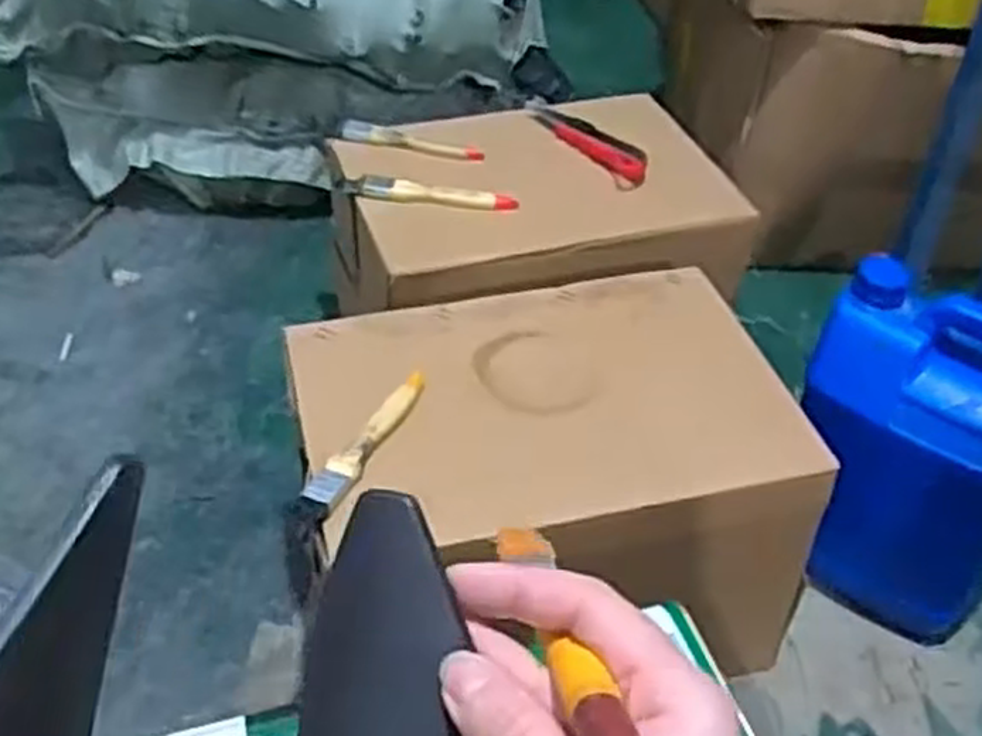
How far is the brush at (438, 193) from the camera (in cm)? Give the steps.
Opposite edges: (336, 184), (519, 207)
Actual size parallel to the image plane ≈ 16.9 cm
Size in pixels = √((519 − 336)² + (207 − 184)²) = 184 px
Focal length ≈ 1030 px
Distance = focal length × actual size ÷ size in pixels = 1030 × 16.9 ÷ 184 = 94.6 cm
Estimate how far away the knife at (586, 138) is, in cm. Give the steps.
Opposite edges: (525, 109), (646, 172)
Actual size parallel to the image plane ≈ 13.5 cm
Size in pixels = √((646 − 525)² + (172 − 109)²) = 136 px
Distance = focal length × actual size ÷ size in pixels = 1030 × 13.5 ÷ 136 = 102.2 cm
